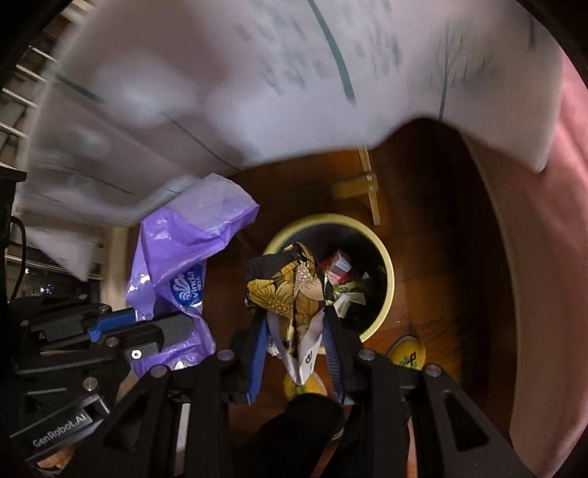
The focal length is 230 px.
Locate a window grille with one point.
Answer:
(18, 107)

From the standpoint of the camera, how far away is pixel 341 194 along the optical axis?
0.495m

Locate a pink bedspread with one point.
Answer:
(544,257)

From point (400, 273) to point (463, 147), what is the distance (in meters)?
0.352

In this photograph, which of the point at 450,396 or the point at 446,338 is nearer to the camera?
the point at 450,396

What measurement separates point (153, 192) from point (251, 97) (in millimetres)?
150

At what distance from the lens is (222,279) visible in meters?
0.732

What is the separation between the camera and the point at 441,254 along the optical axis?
0.507 meters

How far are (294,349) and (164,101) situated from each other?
0.525 ft

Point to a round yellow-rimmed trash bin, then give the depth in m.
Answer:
(386,268), 0.333 m

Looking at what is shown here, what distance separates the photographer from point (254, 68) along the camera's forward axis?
8.9 centimetres

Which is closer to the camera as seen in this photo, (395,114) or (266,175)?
(395,114)

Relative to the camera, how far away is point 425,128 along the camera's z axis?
1.862 feet

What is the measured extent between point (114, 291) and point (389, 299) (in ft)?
2.157

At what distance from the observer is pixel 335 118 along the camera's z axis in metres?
0.133

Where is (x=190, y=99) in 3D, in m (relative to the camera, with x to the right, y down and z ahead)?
(-0.063, -0.093, 0.101)

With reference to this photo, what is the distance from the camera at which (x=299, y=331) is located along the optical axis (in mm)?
101

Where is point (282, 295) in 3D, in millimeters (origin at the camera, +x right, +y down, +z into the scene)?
(-6, 21, 107)

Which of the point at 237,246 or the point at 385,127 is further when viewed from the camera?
the point at 237,246

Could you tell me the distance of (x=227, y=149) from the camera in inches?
6.12
